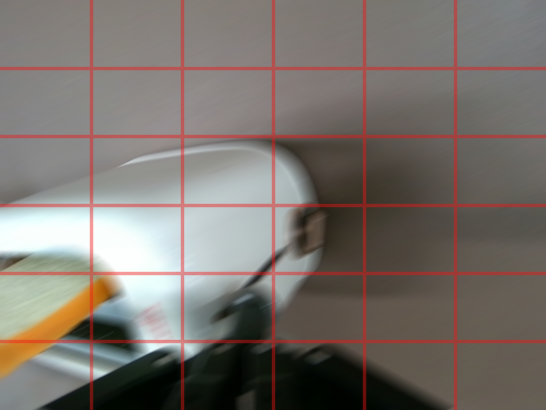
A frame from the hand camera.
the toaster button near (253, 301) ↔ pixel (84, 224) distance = 10cm
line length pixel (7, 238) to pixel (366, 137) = 25cm
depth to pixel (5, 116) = 43cm
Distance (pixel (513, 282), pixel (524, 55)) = 15cm
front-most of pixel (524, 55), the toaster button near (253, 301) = The toaster button near (253, 301)
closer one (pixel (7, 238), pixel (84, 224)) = Pixel (84, 224)
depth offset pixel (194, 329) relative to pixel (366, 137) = -9cm
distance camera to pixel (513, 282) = 24cm
